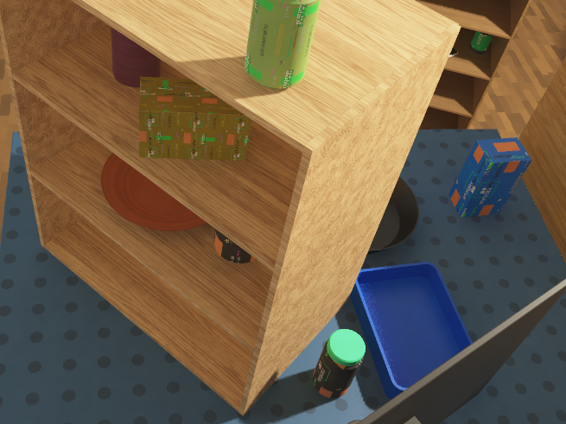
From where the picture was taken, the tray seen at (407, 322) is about 122.4 cm away.
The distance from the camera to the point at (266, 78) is 65.8 cm.
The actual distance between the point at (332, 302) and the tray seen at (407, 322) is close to 17.8 cm.
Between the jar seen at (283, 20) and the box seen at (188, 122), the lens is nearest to the jar.
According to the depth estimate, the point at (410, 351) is 118.6 cm from the camera.
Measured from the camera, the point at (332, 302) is 112.6 cm away.
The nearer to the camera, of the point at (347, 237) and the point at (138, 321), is the point at (347, 237).
